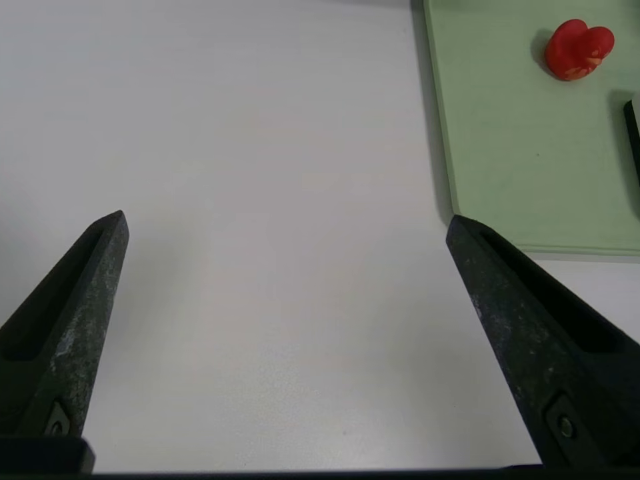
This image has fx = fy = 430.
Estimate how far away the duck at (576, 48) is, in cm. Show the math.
Real size ≈ 4.5 cm
Opposite edges: (556, 31), (597, 66)
Size in pixels = √((597 - 556)² + (66 - 31)²) = 54 px
Depth = focal length · real size / size in pixels = 430 · 4.5 / 54 = 35.8 cm
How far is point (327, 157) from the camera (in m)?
0.322
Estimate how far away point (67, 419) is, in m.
0.079
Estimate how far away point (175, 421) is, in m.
0.255
